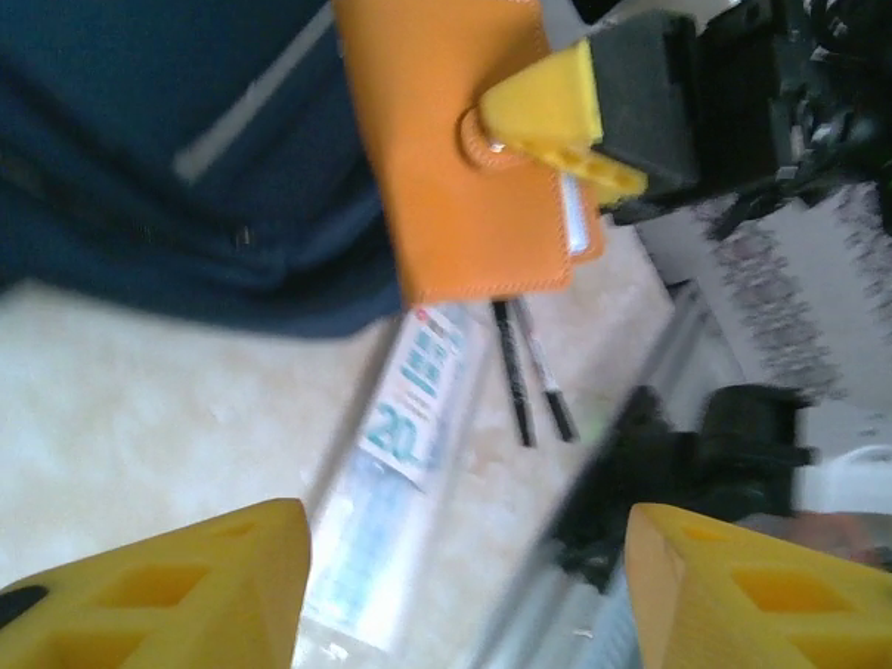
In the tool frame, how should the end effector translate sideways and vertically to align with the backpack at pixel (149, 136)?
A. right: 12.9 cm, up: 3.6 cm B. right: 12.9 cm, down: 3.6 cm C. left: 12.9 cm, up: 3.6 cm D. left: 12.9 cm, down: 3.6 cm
C
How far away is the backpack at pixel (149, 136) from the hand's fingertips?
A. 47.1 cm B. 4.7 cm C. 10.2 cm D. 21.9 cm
D
